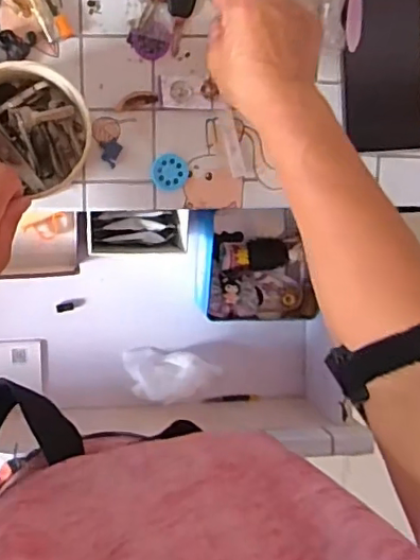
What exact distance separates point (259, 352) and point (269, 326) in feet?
0.11

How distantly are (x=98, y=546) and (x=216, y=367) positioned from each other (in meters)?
0.38

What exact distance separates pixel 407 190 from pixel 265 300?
0.676 feet

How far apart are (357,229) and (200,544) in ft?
0.69

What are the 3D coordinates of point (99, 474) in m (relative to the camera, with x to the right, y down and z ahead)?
(-0.071, 0.120, 0.373)

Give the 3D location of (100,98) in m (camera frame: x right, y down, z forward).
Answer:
(-0.092, -0.152, 0.481)

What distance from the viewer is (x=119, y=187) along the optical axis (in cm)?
49.9

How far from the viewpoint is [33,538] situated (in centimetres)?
31.6

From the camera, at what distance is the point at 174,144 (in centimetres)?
50.6

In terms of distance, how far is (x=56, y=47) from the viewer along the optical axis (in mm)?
469

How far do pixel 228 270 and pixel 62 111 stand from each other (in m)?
0.27

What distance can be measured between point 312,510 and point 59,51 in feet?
1.25

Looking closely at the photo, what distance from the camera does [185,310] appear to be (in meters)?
0.67

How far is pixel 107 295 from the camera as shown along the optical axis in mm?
649

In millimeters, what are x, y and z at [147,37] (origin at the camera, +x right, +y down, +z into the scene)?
(-53, -202, 485)

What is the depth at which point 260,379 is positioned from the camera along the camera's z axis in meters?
0.70

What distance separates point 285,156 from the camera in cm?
41.8

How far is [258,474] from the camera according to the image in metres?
0.35
